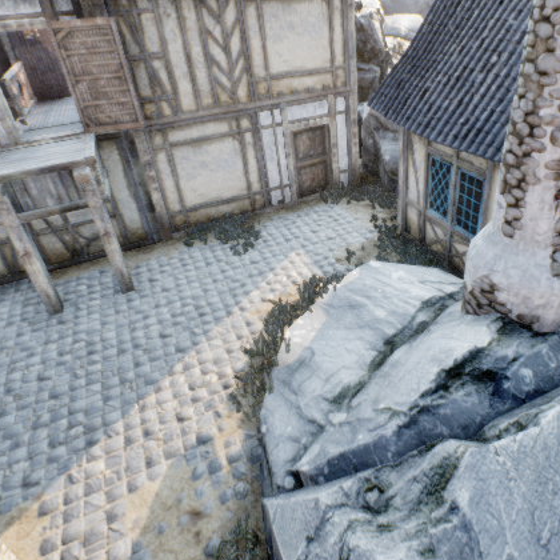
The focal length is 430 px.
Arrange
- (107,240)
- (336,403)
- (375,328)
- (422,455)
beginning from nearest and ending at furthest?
(422,455)
(336,403)
(375,328)
(107,240)

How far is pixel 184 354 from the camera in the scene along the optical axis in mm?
8143

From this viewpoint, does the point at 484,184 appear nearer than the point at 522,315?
No

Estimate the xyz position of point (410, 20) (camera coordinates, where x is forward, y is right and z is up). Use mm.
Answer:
(26127, 8827, 17679)

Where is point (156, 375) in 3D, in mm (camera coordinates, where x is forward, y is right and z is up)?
(7842, -2012, -1540)

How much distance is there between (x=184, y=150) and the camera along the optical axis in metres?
10.5

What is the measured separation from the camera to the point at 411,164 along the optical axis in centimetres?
887

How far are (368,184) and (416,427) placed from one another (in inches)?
346

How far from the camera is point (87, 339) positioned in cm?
885

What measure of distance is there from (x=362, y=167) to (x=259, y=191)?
4.03 m

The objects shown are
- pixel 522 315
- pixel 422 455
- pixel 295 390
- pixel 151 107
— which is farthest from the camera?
pixel 151 107

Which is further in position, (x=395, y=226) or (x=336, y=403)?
(x=395, y=226)

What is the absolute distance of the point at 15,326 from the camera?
31.2ft

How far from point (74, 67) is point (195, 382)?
6656 mm

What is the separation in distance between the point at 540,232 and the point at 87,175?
7.45 m

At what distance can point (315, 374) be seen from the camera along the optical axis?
675cm

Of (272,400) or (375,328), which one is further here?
(375,328)

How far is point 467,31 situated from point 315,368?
6750 mm

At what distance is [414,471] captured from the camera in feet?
14.3

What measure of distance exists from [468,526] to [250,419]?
3.59 m

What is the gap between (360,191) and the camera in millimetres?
12173

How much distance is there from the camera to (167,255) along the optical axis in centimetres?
1096

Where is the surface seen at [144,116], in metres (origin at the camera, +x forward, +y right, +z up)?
(9.79, -3.04, 3.76)
